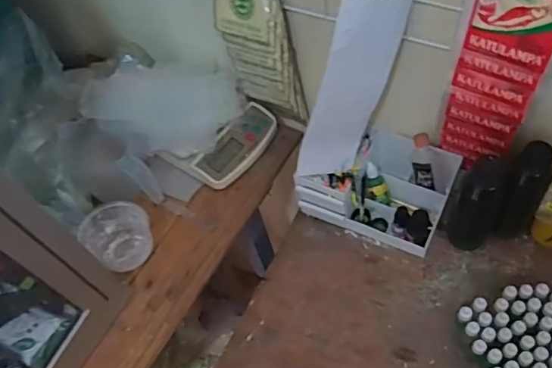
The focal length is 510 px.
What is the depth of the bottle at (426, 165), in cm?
82.5
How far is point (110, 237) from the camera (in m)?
0.727
